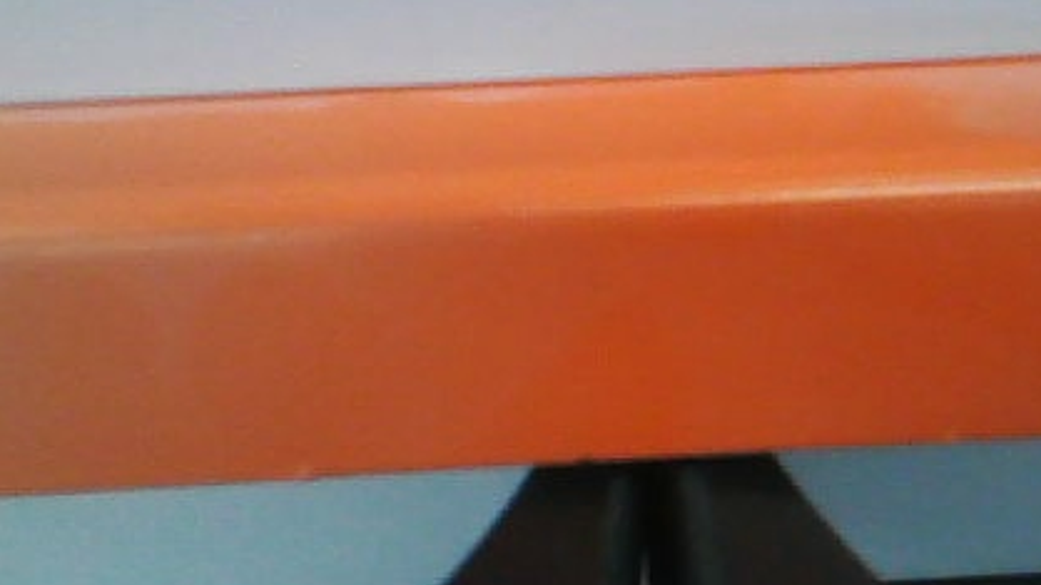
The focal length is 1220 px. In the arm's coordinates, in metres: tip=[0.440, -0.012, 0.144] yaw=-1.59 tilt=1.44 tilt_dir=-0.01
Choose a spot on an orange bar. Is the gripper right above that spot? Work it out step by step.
Orange bar: at (170, 292)
Going straight down, the gripper lands at: (648, 436)
Gap right in the picture ≈ -0.034 m
Gap up in the picture ≈ -0.019 m, ignoring height (the point only appears above the landing spot because of the viewpoint)
Picture right, in the arm's axes = (cos(yaw), sin(yaw)) = (cos(-1.59), sin(-1.59)) = (-0.019, -1.000)
Picture up, in the arm's axes = (-sin(yaw), cos(yaw)) = (1.000, -0.019)
Move = gap right × picture right + gap up × picture up = -0.034 × (-0.019, -1.000) + (-0.019) × (1.000, -0.019) = (-0.018, 0.034) m
Target = tip + move = (0.440, -0.012) + (-0.018, 0.034) = (0.422, 0.022) m
Distance to move = √((-0.018)² + 0.034²) = 0.038 m
Lined up (within 0.02 m)? 0.038 ≥ 0.02, so no
